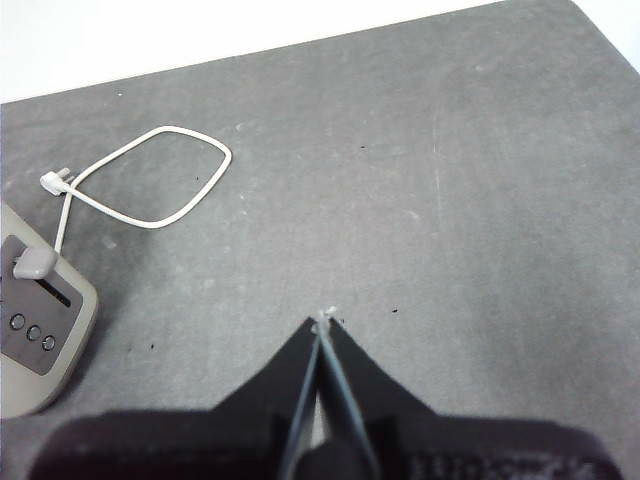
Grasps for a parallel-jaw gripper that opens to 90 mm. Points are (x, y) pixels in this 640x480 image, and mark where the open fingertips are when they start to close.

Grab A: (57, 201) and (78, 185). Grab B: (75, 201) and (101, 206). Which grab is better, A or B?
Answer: A

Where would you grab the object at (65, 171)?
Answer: [[81, 212], [99, 197]]

